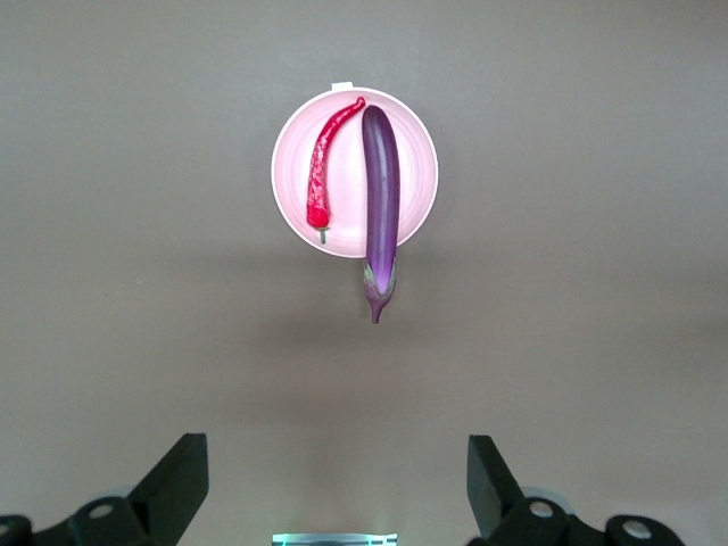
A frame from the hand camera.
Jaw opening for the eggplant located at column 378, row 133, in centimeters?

I'd estimate 3.6 cm.

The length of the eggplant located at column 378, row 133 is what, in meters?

It's about 0.232 m long.

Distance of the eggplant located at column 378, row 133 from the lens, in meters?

0.493 m from the camera.

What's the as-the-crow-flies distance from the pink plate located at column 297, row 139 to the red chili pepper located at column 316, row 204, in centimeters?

Looks like 7.9 cm.

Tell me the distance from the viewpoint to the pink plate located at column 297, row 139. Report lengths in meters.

Its depth is about 0.521 m.

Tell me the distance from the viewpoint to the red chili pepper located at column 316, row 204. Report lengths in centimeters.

Around 53.1 cm.

